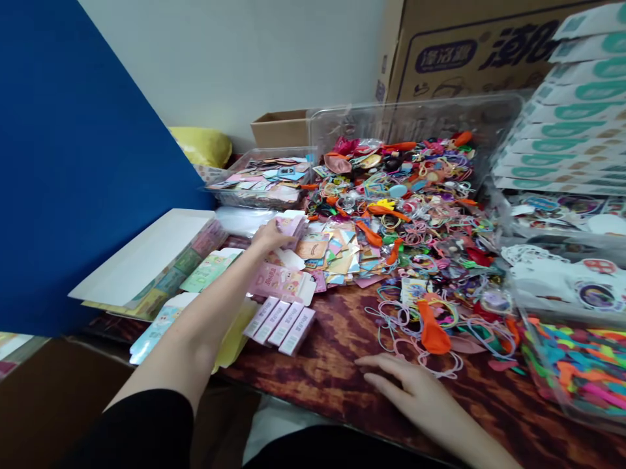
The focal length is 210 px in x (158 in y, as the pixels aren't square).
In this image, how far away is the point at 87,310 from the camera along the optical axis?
0.423 m

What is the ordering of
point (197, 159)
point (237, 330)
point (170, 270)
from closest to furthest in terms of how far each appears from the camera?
point (237, 330) < point (170, 270) < point (197, 159)

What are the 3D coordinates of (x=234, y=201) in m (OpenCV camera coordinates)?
(-0.279, -0.155, 0.696)

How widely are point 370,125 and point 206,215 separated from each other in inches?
23.63

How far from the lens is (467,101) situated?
1.692ft

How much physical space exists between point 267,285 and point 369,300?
211 millimetres

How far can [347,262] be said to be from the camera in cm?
44.9

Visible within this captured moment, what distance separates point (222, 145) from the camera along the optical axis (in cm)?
97.4

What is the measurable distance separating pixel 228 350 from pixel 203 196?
57.3cm

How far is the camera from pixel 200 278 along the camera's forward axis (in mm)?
434

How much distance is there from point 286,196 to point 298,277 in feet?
1.149

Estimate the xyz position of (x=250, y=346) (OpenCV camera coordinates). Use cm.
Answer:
(-11.7, 27.3, 36.9)

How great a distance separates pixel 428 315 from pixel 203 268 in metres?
0.465

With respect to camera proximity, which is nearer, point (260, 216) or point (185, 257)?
point (185, 257)

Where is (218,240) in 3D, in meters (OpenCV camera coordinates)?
(-0.271, 0.022, 0.564)

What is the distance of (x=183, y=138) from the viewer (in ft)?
2.753

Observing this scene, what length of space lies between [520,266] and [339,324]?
36.6 cm

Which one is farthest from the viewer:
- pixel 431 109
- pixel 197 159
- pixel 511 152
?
pixel 197 159

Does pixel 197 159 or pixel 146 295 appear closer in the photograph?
pixel 146 295

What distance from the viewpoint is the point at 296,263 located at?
17.58 inches

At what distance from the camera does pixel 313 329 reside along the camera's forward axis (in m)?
0.397

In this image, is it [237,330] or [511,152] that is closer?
[237,330]

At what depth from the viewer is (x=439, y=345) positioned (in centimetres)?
35.5
